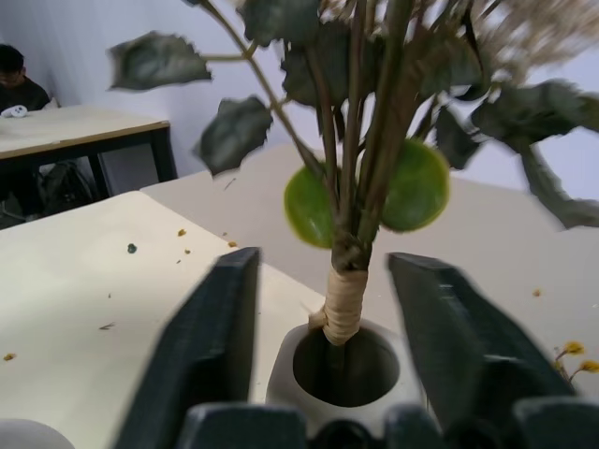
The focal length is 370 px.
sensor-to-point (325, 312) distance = 0.13m
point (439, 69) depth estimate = 0.10m
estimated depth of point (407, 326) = 0.10m
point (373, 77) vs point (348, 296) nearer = point (373, 77)
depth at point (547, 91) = 0.11m
